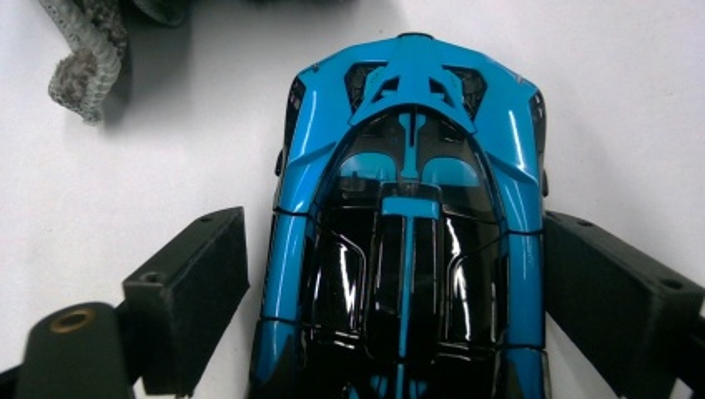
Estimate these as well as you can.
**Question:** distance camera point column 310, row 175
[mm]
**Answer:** 82

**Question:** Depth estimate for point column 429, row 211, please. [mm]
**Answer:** 69

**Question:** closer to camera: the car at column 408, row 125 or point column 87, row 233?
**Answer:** car at column 408, row 125

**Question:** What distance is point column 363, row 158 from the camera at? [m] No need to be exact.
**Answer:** 0.08

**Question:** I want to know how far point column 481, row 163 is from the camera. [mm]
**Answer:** 83

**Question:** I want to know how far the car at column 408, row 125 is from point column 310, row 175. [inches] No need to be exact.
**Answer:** 1

